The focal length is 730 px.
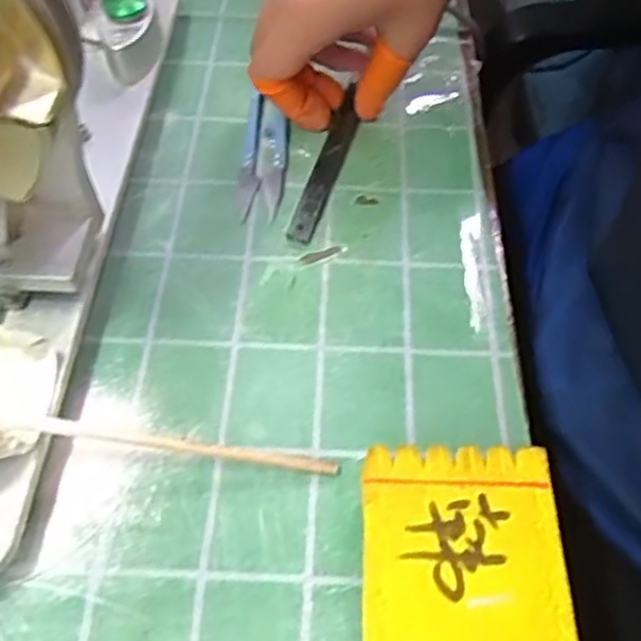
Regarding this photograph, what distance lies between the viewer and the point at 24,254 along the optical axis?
30.7 centimetres

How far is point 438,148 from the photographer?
15.53 inches

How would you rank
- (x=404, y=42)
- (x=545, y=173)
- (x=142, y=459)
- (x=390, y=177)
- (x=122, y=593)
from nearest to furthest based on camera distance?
(x=122, y=593)
(x=142, y=459)
(x=404, y=42)
(x=390, y=177)
(x=545, y=173)

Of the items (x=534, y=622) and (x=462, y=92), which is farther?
(x=462, y=92)

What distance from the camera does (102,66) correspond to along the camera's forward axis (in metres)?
0.41

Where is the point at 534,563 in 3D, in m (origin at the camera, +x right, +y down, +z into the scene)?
(0.073, 0.081, 0.258)

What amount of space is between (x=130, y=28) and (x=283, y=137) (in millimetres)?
99

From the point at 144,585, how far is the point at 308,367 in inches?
4.16

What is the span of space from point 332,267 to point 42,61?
6.71 inches

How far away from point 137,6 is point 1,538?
26.6 centimetres

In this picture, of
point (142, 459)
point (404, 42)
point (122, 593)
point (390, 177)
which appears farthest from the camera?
point (390, 177)

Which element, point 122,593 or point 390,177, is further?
point 390,177

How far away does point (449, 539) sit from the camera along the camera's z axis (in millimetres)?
262

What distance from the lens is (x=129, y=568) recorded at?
0.925 ft

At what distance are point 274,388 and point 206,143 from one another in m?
0.15

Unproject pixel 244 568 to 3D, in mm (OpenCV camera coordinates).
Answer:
(-27, 89, 282)

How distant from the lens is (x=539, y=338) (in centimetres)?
37.1

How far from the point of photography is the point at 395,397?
31.8 centimetres

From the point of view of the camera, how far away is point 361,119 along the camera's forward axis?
399mm

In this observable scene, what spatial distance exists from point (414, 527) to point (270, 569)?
0.06 metres

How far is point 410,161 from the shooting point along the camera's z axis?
0.39 meters

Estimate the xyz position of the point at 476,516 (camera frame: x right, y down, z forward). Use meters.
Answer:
(0.055, 0.068, 0.266)

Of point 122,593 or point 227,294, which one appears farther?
point 227,294
